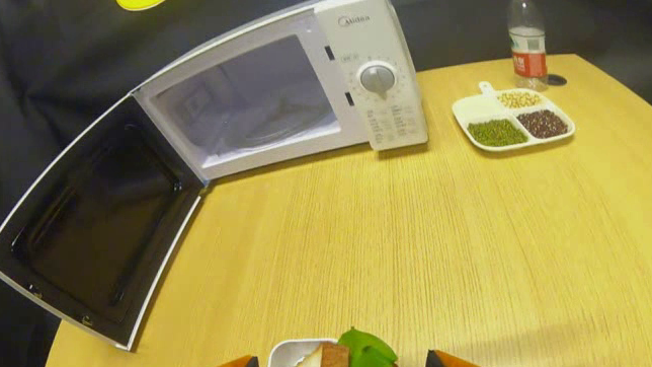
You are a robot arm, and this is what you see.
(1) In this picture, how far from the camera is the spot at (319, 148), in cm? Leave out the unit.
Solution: 49.5
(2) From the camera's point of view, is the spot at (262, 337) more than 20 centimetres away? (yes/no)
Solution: Yes
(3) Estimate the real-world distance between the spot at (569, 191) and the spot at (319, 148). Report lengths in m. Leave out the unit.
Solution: 0.352
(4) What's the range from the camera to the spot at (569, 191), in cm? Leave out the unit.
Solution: 28.5
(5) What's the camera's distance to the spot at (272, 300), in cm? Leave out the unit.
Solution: 32.2
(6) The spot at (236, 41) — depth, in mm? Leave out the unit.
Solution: 374
